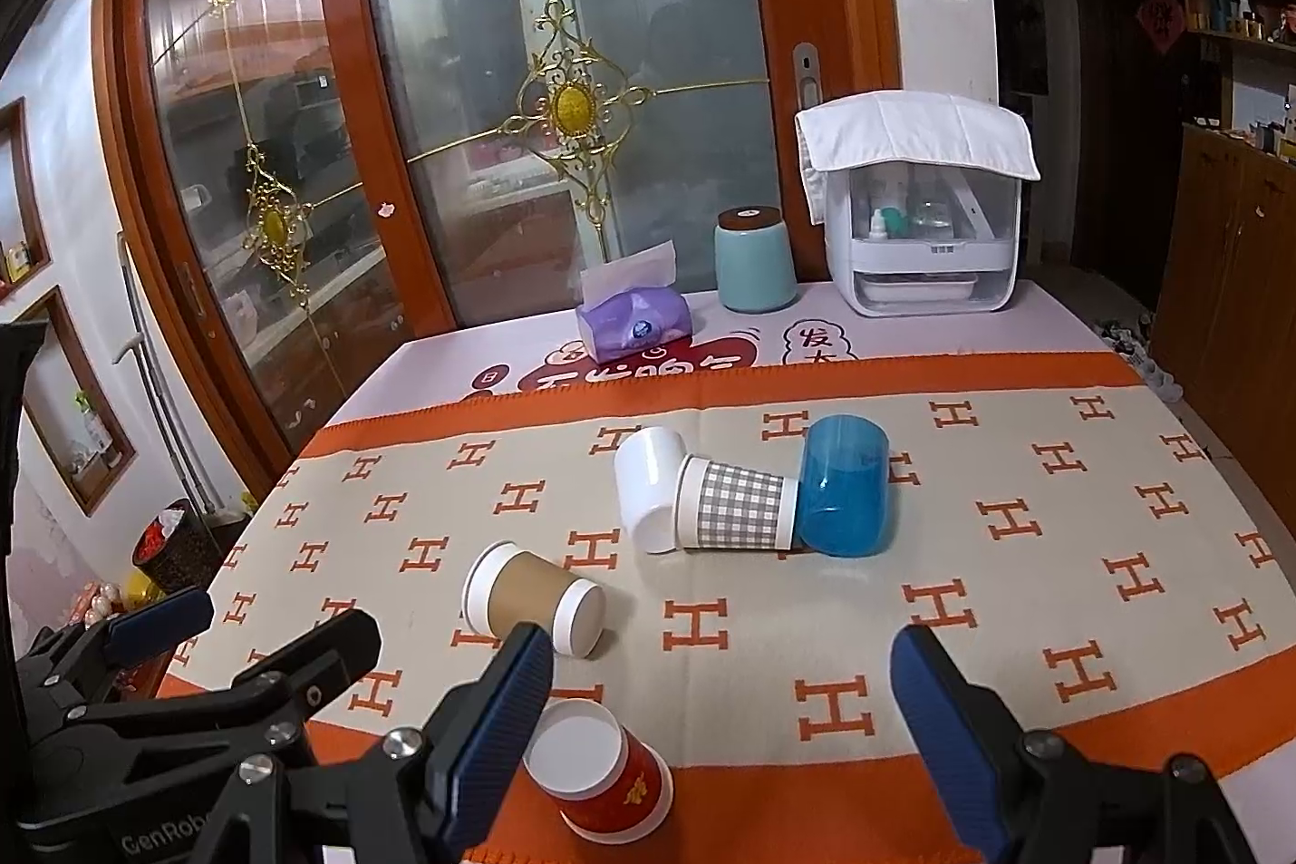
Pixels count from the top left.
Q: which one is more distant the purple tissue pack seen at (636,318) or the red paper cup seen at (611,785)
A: The purple tissue pack is more distant.
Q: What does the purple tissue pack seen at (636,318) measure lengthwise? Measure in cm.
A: My estimate is 14.2 cm.
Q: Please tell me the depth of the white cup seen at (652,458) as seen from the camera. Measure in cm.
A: Maybe 43.4 cm.
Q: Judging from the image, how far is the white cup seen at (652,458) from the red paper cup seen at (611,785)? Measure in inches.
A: Roughly 10.2 in.
